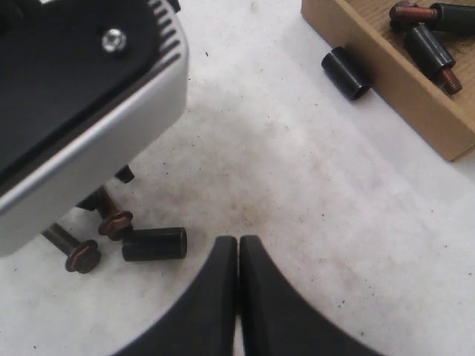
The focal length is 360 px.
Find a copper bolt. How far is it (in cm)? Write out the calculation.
Position in the image: (453, 85)
Endpoints: (444, 68), (456, 93)
Apparent size = √((456 − 444)² + (93 − 68)²) = 28 px
Actual size ≈ 1.8 cm
Distance = focal length × actual size ÷ apparent size = 360 × 1.8 ÷ 28 = 23.1 cm
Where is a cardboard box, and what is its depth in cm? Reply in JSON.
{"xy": [355, 25], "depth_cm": 22.7}
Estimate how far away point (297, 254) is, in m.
0.215
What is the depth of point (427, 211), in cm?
22.1
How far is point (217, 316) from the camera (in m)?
0.072
